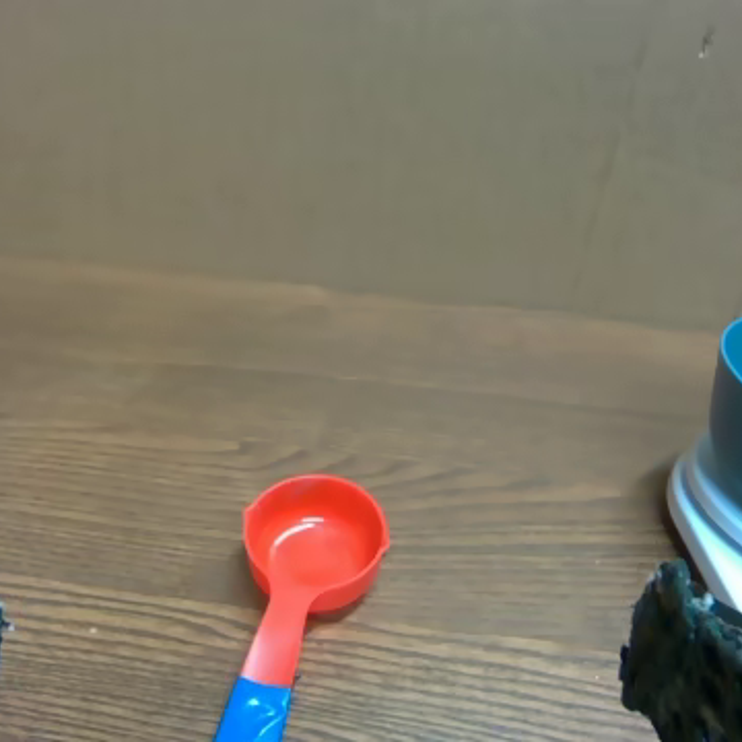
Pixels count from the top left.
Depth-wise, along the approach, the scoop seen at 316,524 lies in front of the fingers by 0.188 metres.
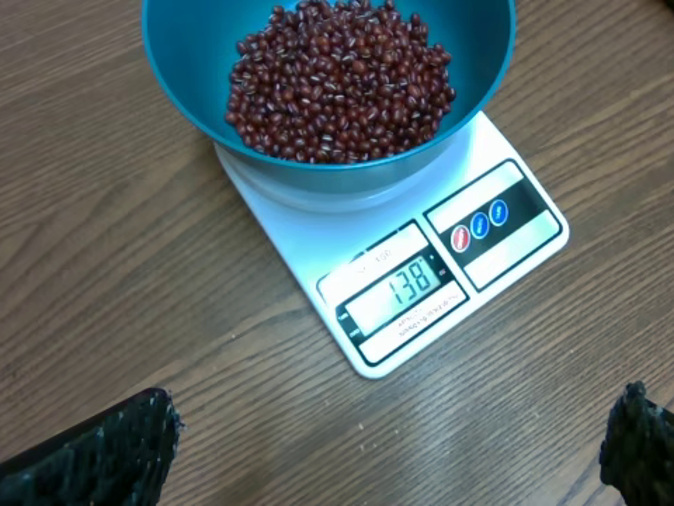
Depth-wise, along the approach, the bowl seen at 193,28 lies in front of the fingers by 0.182 metres.
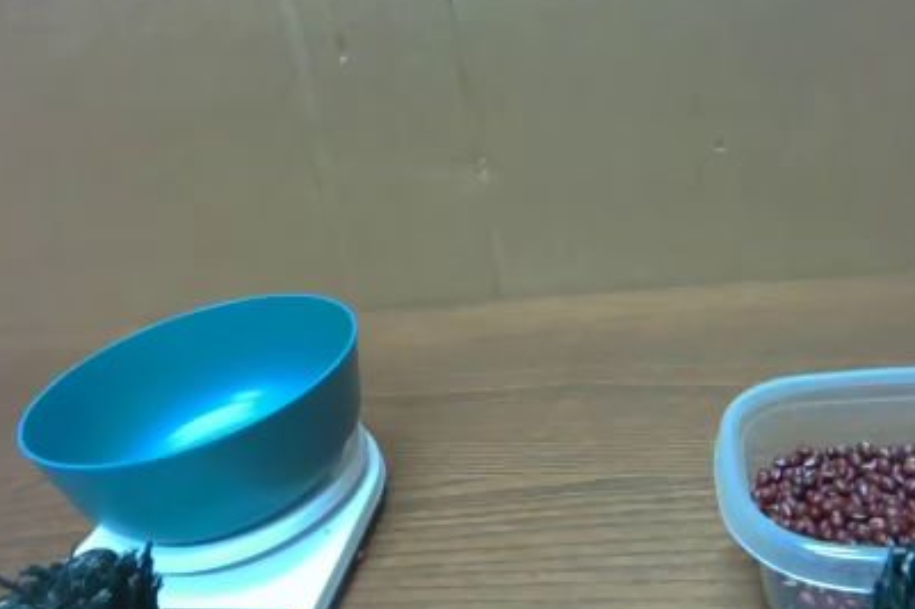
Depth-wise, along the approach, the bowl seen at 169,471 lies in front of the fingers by 0.180 metres.
